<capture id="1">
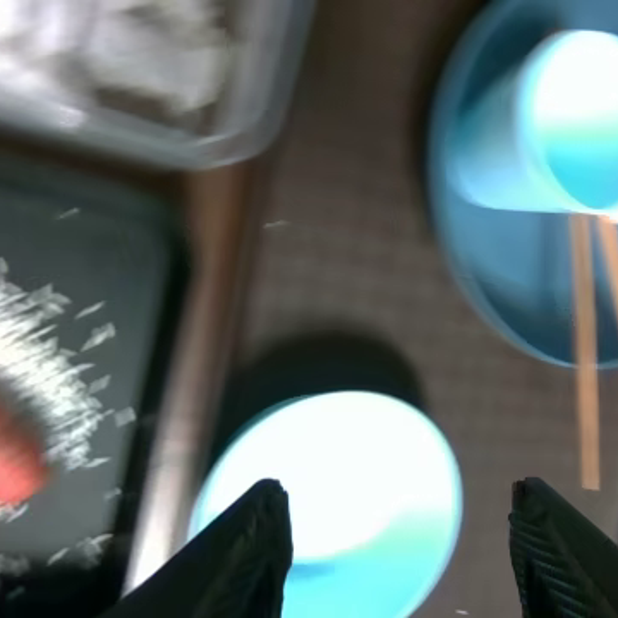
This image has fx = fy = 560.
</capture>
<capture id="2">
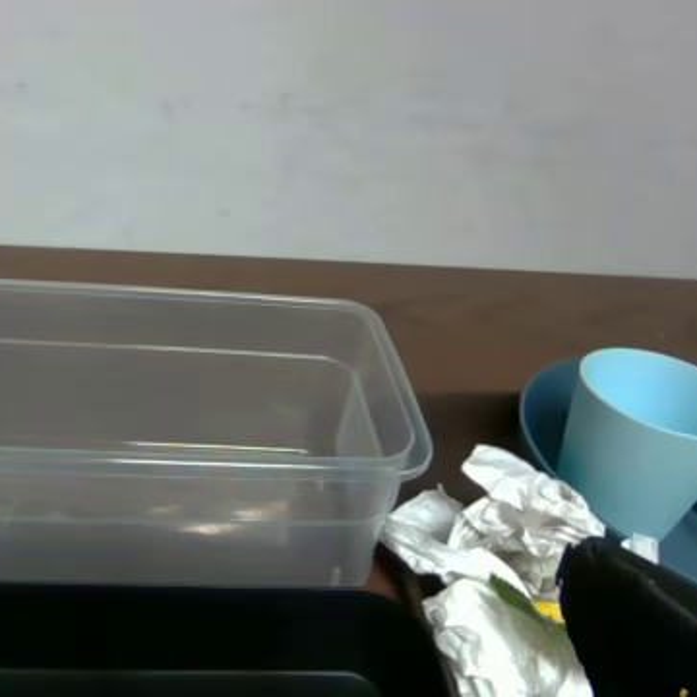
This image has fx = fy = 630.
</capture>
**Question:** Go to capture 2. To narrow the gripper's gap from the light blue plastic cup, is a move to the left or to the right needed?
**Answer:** right

